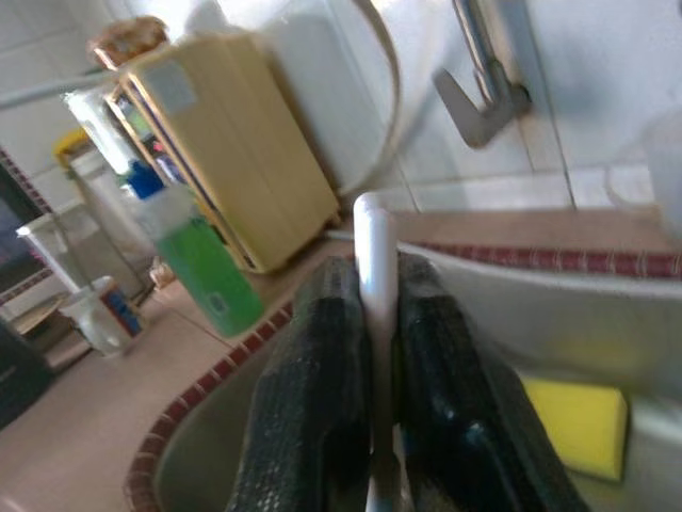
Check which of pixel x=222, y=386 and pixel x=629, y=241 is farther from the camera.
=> pixel x=222, y=386
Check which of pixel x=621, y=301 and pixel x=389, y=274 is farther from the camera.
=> pixel x=621, y=301
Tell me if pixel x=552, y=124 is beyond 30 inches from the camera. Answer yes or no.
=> no
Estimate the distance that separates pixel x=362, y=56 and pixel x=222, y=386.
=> 14.6 inches
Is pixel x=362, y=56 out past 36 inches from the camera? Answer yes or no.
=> no
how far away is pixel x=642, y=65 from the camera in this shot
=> 11.1 inches
